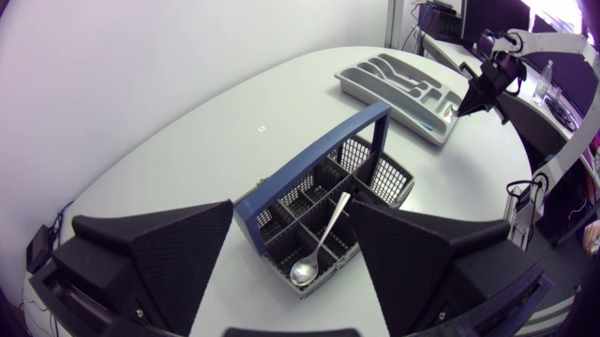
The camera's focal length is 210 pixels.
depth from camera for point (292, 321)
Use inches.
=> Close to 9.9 inches.
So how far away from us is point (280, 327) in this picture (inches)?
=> Its depth is about 9.6 inches.
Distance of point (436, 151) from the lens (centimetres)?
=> Its depth is about 43.1 centimetres.
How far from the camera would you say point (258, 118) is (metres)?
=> Approximately 0.570 metres.
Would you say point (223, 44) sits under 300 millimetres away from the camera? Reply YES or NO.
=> NO
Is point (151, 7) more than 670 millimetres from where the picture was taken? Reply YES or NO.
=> NO
